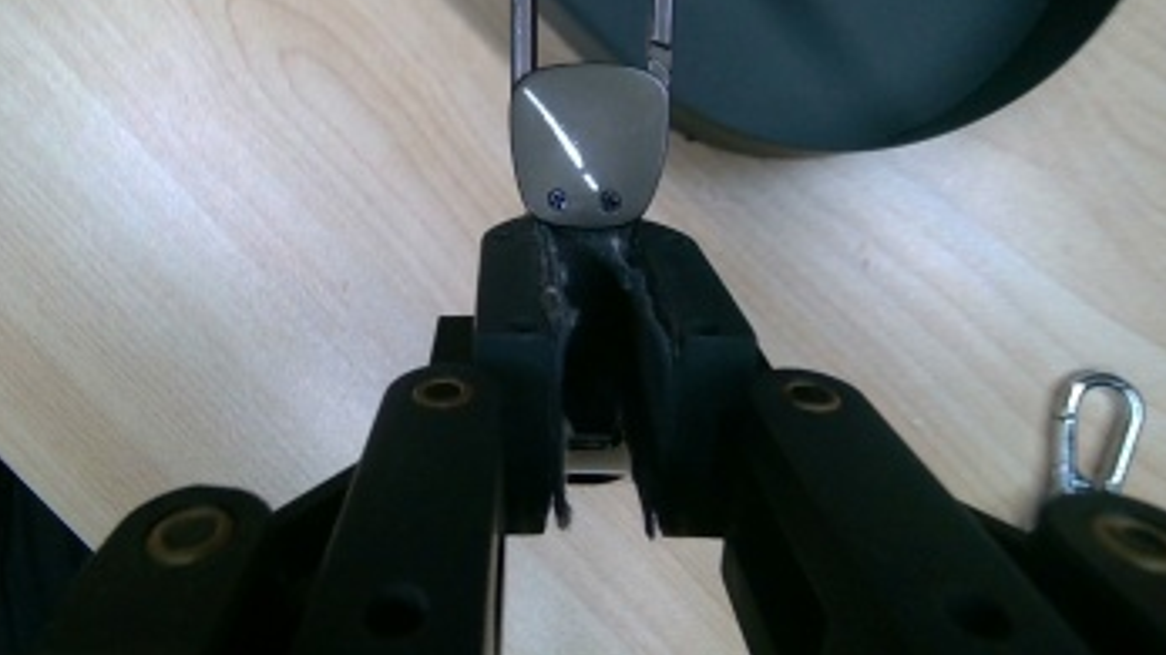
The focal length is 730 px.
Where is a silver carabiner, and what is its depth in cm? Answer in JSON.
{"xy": [1120, 434], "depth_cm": 20.2}
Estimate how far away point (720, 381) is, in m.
0.07
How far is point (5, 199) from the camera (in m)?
0.20
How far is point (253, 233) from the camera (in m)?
0.20
